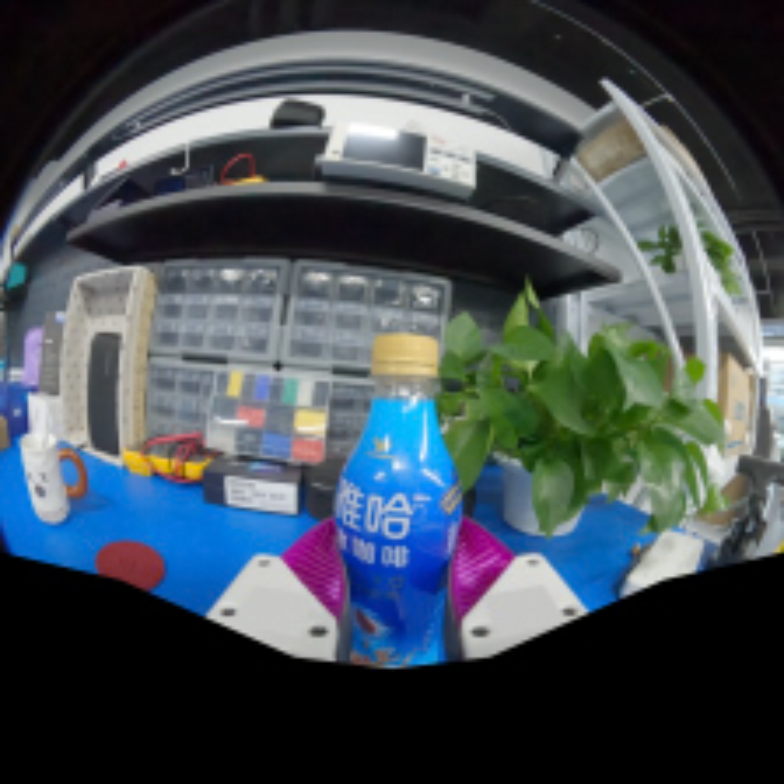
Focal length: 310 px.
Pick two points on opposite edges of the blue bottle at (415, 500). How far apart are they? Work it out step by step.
Physical size ~ 4.4 cm
Endpoints: (337, 500), (460, 500)
Apparent size = 460 - 337 = 123 px
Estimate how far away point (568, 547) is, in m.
0.32
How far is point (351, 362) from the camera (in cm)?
50.9
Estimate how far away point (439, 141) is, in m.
0.32
